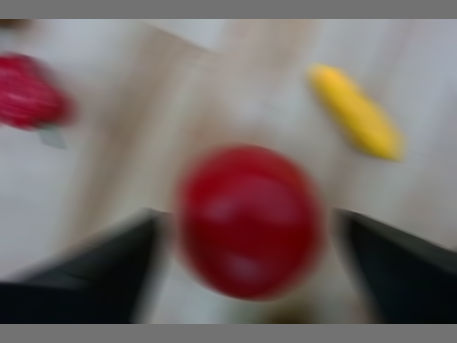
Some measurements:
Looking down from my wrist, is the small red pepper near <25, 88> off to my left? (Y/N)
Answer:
Y
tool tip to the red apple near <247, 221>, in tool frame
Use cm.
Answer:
left: 0.3 centimeters / up: 0.2 centimeters / back: 0.3 centimeters
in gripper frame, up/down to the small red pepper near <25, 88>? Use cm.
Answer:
up: 5.0 centimeters
